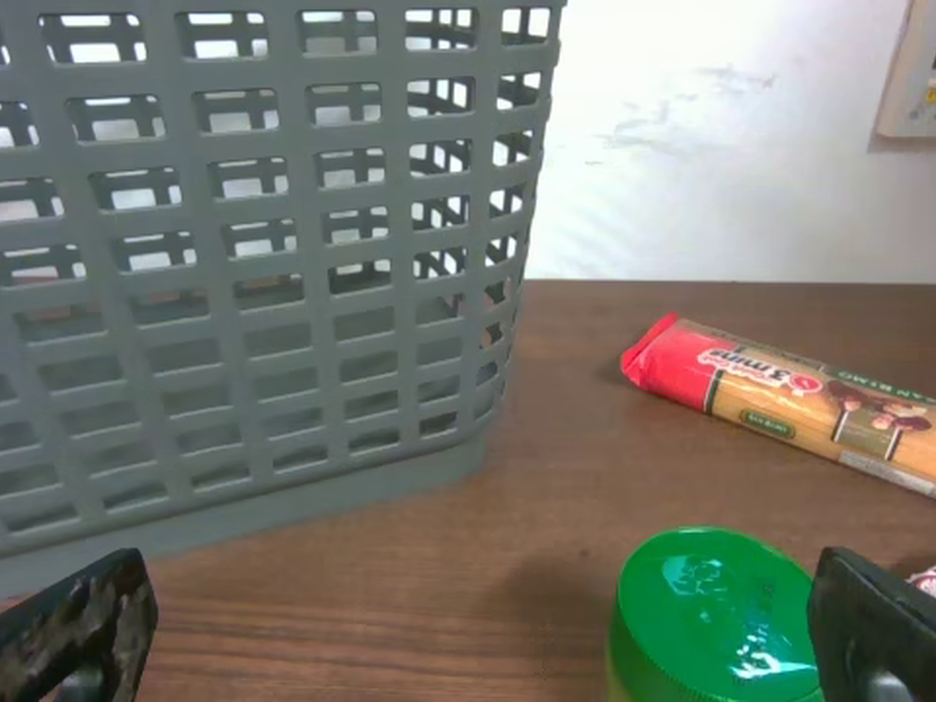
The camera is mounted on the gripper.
[request] To aim straight at the green-lidded jar, how far up or down in the gripper's frame should the gripper travel?
(a) down by 8.1 centimeters (b) up by 8.1 centimeters
[reply] (a) down by 8.1 centimeters
[request] Along the tool's pointing axis, how far past the tip is the green-lidded jar?
(a) 3.3 centimeters (b) 17.8 centimeters (c) 5.8 centimeters (d) 10.2 centimeters
[reply] (c) 5.8 centimeters
[request] left or right to line up w/ the green-lidded jar?
(a) left (b) right
[reply] (b) right
